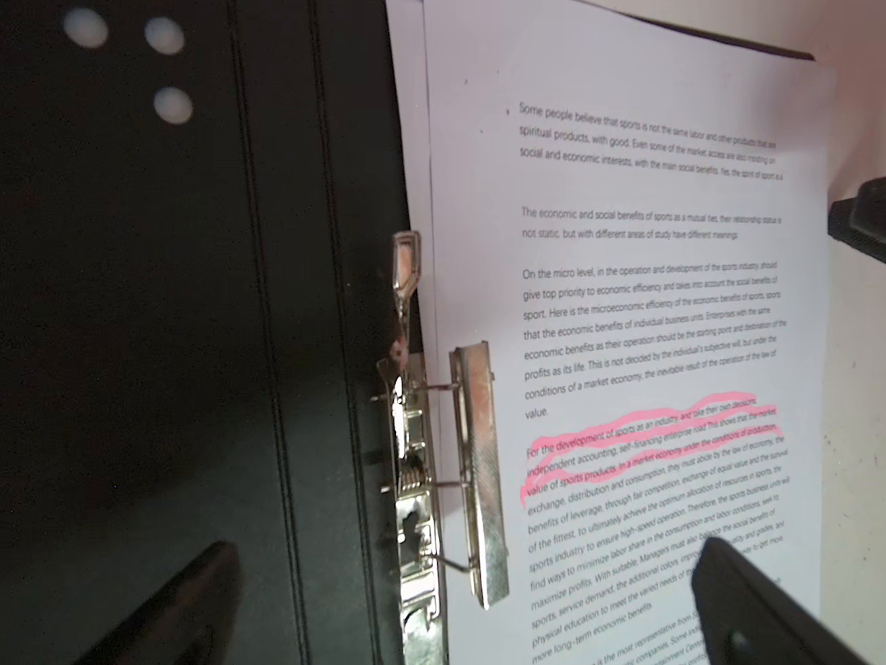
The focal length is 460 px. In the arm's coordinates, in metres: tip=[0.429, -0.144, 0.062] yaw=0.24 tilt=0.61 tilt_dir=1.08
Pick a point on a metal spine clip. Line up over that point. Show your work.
Metal spine clip: at (412, 490)
Where the gripper would land: (386, 492)
Offset right in the picture ≈ 0.007 m
Offset up in the picture ≈ 0.000 m
Picture right, in the arm's axes = (cos(yaw), sin(yaw)) = (cos(0.24), sin(0.24)) = (0.971, 0.238)
Picture up, in the arm's axes = (-sin(yaw), cos(yaw)) = (-0.238, 0.971)
Move = offset right × picture right + offset up × picture up = 0.007 × (0.971, 0.238) + 0.000 × (-0.238, 0.971) = (0.007, 0.002) m
Goal = tip + move = (0.429, -0.144) + (0.007, 0.002) = (0.436, -0.142) m
Distance to move = √(0.007² + 0.002²) = 0.007 m
Lined up before the move (within 0.02 m)? 0.007 < 0.02, so yes
